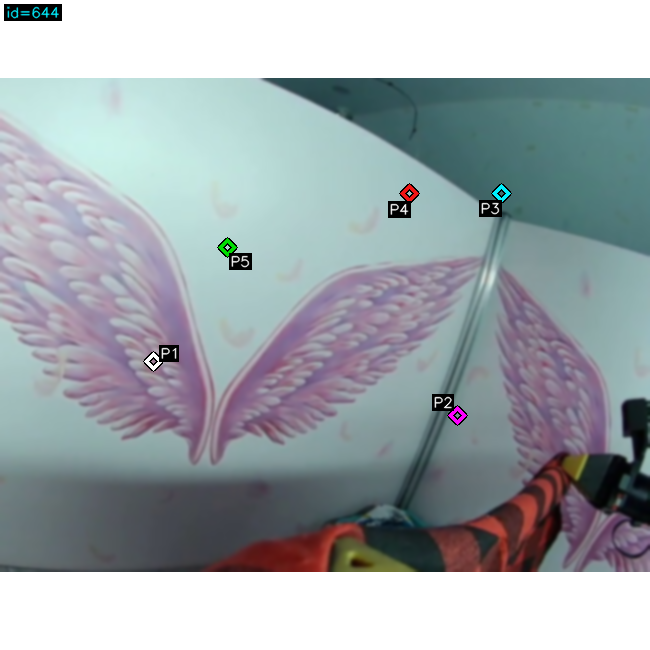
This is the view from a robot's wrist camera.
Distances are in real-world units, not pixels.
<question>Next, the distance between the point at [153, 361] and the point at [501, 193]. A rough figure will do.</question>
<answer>201 centimeters</answer>
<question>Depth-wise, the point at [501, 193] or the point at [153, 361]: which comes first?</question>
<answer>the point at [153, 361]</answer>
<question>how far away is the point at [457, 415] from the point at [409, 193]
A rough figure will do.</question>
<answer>56 centimeters</answer>
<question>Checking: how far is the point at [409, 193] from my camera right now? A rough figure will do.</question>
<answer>78 centimeters</answer>
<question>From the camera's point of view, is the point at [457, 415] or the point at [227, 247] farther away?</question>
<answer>the point at [457, 415]</answer>
